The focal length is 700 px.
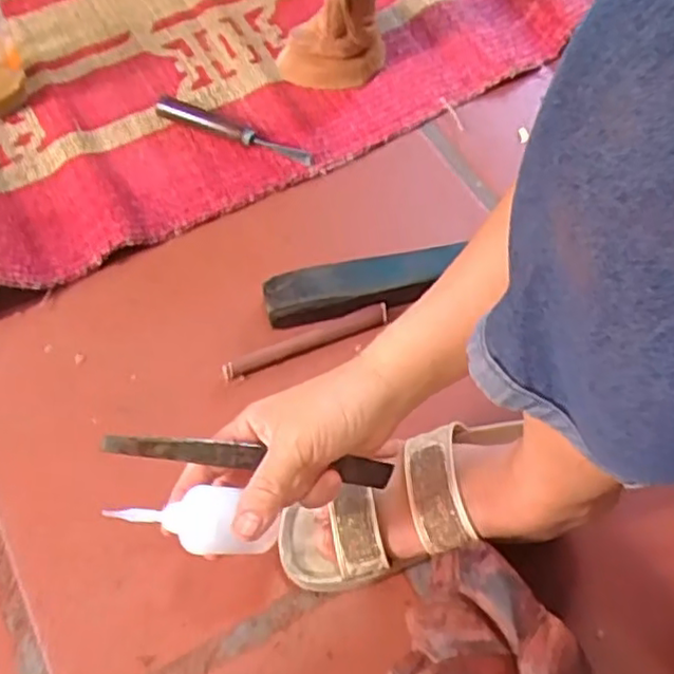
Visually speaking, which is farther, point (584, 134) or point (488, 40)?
point (488, 40)

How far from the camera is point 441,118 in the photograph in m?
0.71

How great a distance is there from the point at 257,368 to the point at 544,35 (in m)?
0.49

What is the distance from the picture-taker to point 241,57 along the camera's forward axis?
2.492ft

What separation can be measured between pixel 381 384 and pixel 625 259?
223mm

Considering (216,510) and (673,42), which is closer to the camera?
(673,42)

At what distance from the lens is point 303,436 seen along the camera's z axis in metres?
0.38

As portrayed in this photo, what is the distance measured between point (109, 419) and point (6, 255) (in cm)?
18.5

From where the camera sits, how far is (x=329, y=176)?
0.69 meters

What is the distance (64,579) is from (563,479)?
1.168ft

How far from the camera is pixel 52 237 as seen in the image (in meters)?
0.65

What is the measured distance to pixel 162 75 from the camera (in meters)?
0.76

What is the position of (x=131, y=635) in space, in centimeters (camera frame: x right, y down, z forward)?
(-14.5, 21.0, 49.2)

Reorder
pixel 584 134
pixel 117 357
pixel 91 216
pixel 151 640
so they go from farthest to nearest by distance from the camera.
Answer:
pixel 91 216, pixel 117 357, pixel 151 640, pixel 584 134

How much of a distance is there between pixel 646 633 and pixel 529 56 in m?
0.57

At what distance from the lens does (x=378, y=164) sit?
0.70 meters

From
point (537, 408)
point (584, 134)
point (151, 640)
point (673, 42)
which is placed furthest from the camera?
point (151, 640)

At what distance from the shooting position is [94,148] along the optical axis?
2.309 ft

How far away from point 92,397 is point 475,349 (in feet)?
1.21

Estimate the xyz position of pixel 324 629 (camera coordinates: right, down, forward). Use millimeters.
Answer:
(-9, 206, 494)

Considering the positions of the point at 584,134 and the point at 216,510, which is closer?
the point at 584,134

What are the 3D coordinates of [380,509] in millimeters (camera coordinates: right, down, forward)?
(30, 118, 478)

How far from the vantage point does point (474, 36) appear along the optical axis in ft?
2.49
